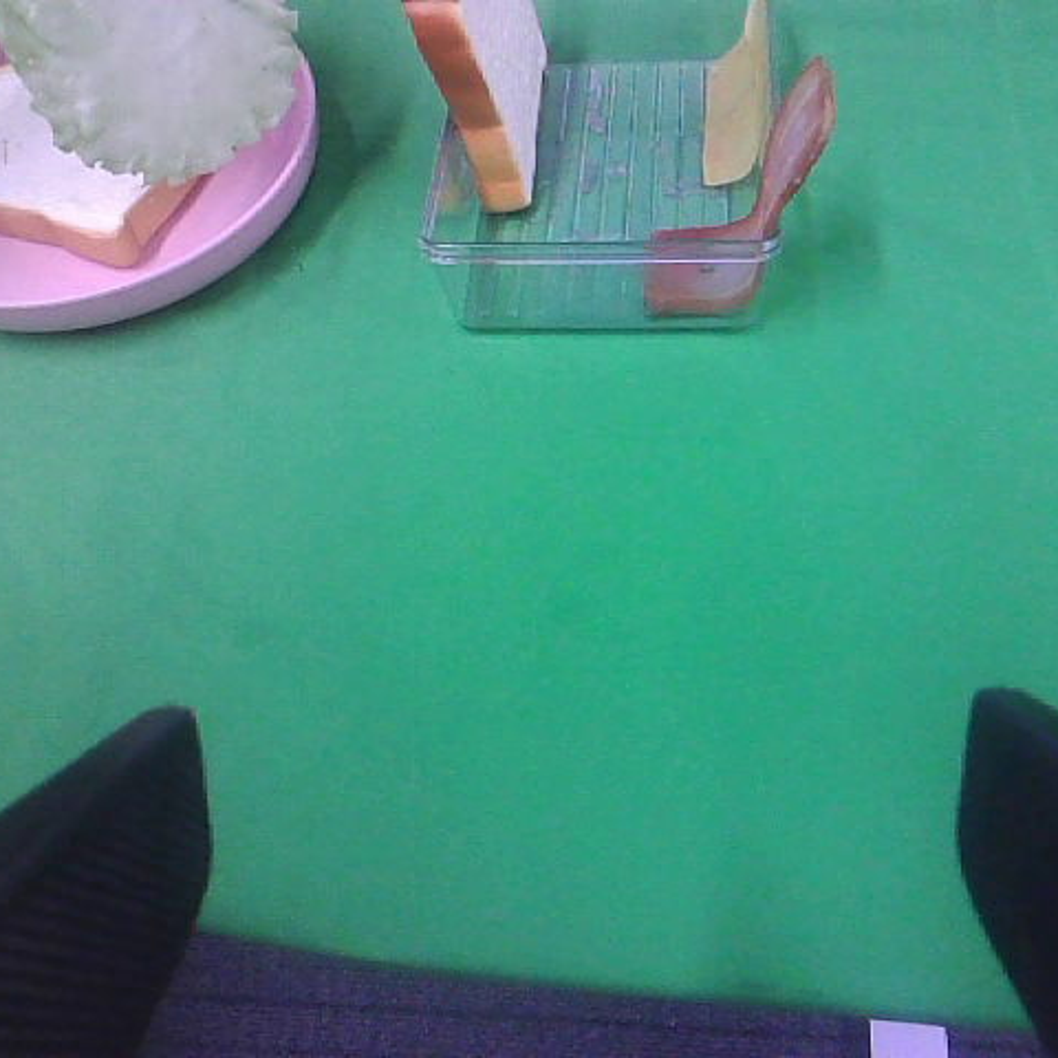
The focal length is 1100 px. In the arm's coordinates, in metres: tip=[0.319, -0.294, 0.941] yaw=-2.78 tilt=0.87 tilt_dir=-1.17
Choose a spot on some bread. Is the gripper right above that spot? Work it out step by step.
Bread: pixel (481, 45)
Going straight down, the gripper lands at: (586, 971)
Error right in the image: about -0.036 m
Error up in the image: about 0.318 m
Image right, in the arm's axes = (cos(yaw), sin(yaw)) = (cos(-2.78), sin(-2.78)) = (-0.935, -0.354)
Image up, in the arm's axes = (-sin(yaw), cos(yaw)) = (0.354, -0.935)
Move = error right * image right + error up * image up = -0.036 * (-0.935, -0.354) + 0.318 * (0.354, -0.935) = (0.146, -0.285) m
Goal = tip + move = (0.319, -0.294) + (0.146, -0.285) = (0.465, -0.579) m
Distance to move = sqrt(0.146^2 + (-0.285)^2) = 0.320 m
Lined up (within 0.02 m)? 0.320 >= 0.02, so no
